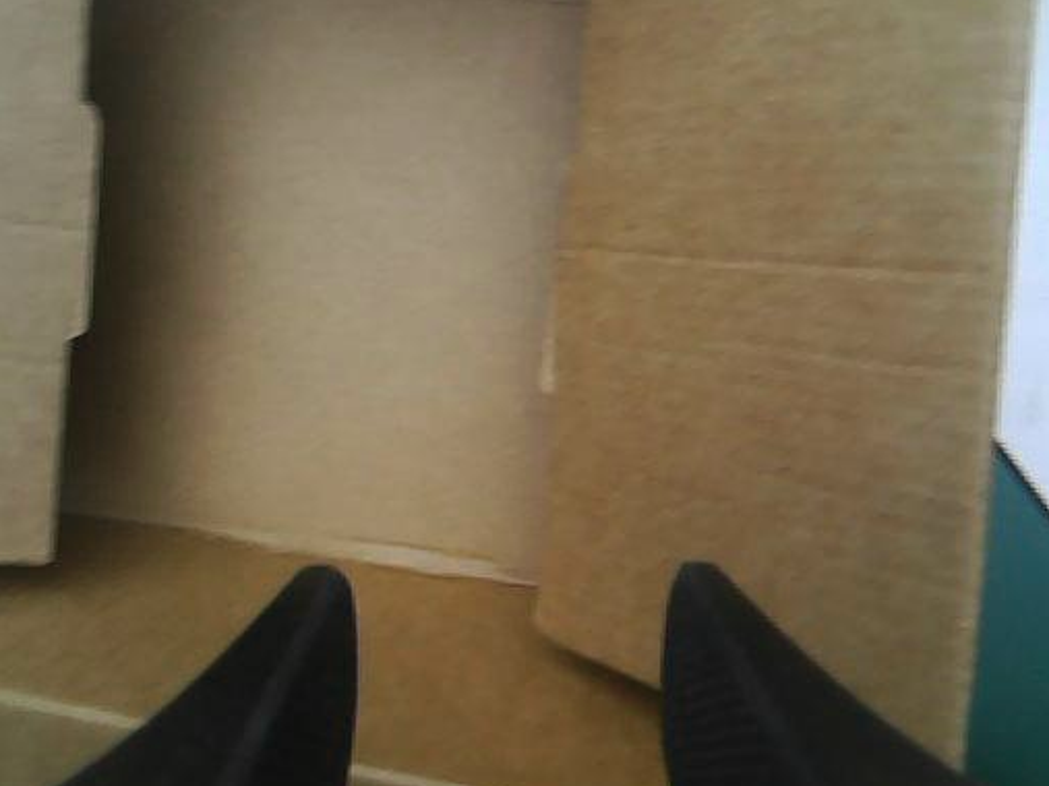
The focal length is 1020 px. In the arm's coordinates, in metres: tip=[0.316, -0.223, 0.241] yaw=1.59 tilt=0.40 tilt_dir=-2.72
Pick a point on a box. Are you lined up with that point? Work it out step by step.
Box: at (327, 274)
Spot straight below the gripper: (592, 488)
Error right in the picture ≈ -0.081 m
Error up in the picture ≈ 0.062 m
Picture right, in the arm's axes = (cos(yaw), sin(yaw)) = (cos(1.59), sin(1.59)) = (-0.019, 1.000)
Picture up, in the arm's axes = (-sin(yaw), cos(yaw)) = (-1.000, -0.019)
Move = error right * picture right + error up * picture up = -0.081 * (-0.019, 1.000) + 0.062 * (-1.000, -0.019) = (-0.060, -0.082) m
New position = tip + move = (0.316, -0.223) + (-0.060, -0.082) = (0.256, -0.305) m
Length of the move = sqrt((-0.060)^2 + (-0.082)^2) = 0.102 m
Lined up (within 0.02 m)? 0.102 >= 0.02, so no
